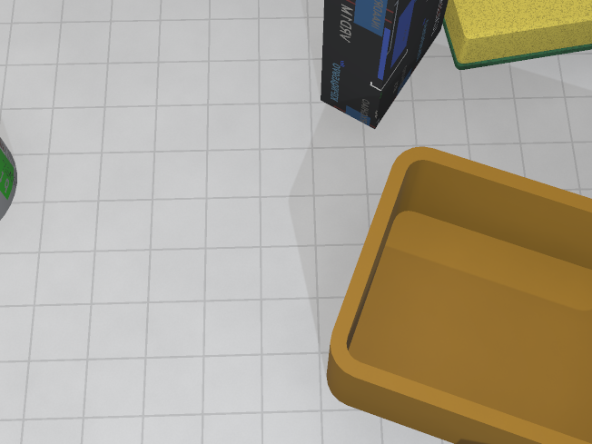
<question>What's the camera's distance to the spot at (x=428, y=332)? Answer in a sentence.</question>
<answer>The depth is 45.7 centimeters.</answer>
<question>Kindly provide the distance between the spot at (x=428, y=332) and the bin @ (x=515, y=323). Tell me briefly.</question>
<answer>About 4.7 centimeters.</answer>
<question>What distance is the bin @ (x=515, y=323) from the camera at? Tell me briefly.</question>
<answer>About 45.8 centimeters from the camera.</answer>
